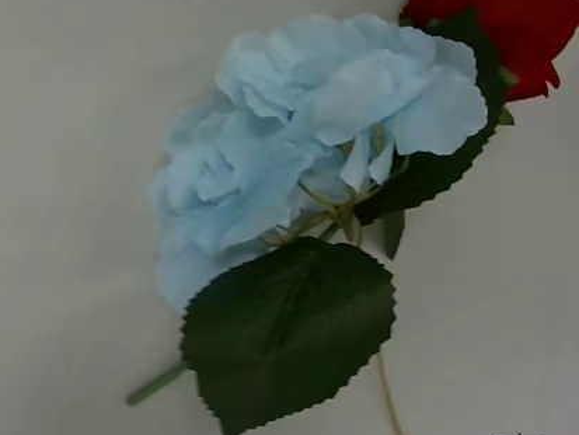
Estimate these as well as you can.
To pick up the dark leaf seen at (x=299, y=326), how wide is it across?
around 0.088 meters
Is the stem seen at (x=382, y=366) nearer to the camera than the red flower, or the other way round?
the red flower
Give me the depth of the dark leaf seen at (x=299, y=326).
around 0.224 meters
